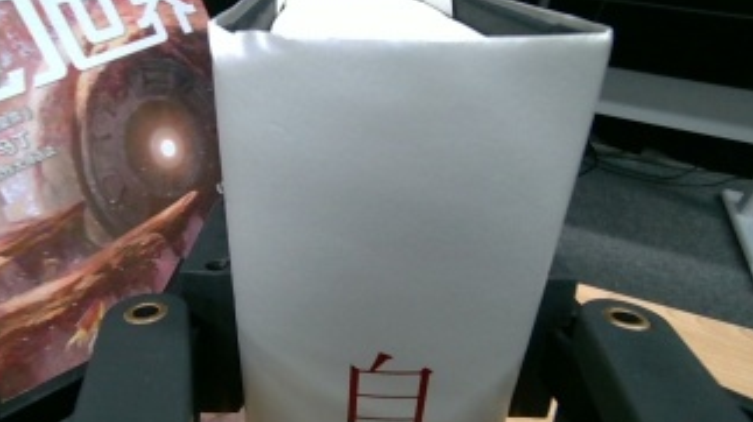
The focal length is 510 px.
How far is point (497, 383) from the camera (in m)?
0.071
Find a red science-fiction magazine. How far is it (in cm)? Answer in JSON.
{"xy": [22, 150], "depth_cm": 20.8}
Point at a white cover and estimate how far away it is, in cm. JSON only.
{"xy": [402, 143], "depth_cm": 5.3}
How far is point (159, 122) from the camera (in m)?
0.255
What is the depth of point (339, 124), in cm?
5.2
